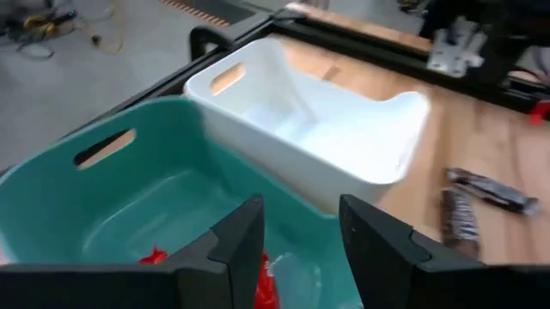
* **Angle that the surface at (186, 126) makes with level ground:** 76 deg
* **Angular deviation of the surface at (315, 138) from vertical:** 89 deg
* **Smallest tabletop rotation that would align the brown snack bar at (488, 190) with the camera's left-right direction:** 32 deg
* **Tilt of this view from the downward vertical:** 44 deg
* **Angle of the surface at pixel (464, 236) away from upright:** 78 deg
